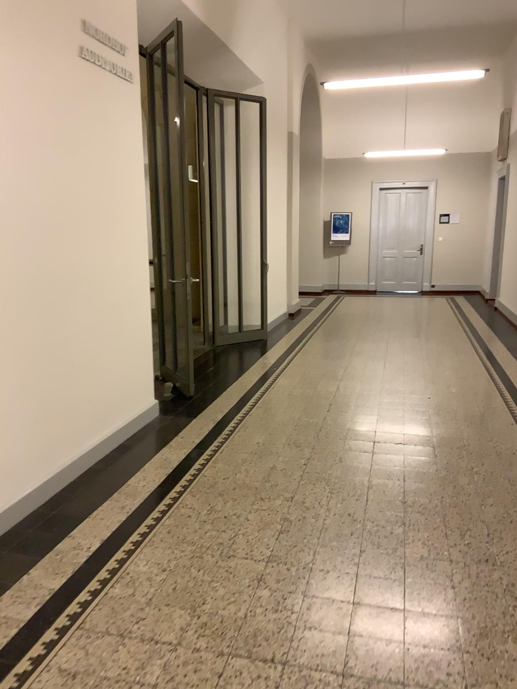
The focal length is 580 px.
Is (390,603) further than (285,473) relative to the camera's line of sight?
No

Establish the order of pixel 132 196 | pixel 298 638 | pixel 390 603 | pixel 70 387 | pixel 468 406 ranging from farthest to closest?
pixel 468 406
pixel 132 196
pixel 70 387
pixel 390 603
pixel 298 638

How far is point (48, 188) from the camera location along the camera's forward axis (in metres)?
3.14

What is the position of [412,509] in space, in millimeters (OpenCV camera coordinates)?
(822, 914, 3061)

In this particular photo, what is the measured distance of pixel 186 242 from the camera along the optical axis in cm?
487

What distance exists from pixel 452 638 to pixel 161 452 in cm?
222

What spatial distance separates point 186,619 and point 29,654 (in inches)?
22.0

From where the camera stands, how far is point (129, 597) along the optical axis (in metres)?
2.33

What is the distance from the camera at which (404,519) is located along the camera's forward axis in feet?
9.68

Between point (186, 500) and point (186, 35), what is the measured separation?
11.9 ft

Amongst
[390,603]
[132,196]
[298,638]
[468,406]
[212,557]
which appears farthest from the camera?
[468,406]

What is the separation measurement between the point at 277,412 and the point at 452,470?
1.51m

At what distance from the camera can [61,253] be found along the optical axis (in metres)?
3.29

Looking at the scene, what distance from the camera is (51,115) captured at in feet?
10.3

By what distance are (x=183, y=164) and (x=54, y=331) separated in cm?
210

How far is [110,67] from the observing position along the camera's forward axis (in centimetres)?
376

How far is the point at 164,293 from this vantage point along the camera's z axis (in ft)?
15.1

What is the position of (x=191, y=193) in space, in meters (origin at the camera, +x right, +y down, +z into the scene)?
(-0.56, -1.22, 4.91)

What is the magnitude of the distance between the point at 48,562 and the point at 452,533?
6.26 ft

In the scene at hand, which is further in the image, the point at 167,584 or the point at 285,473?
the point at 285,473

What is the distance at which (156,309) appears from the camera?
4582 mm

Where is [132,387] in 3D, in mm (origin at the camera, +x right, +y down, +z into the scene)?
(-944, 381, 4332)

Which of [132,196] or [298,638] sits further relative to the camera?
[132,196]
